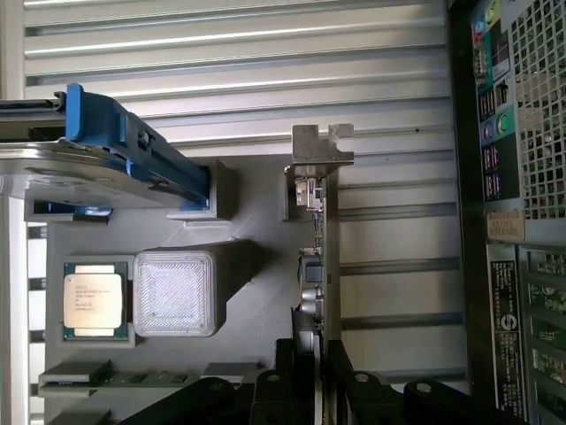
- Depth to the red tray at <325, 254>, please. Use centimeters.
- I'd need a view that shows the red tray, and this one doesn't.
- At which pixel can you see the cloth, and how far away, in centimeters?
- This photo doesn't show any cloth.
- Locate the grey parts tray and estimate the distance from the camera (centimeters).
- <262, 190>, 25.1 centimetres
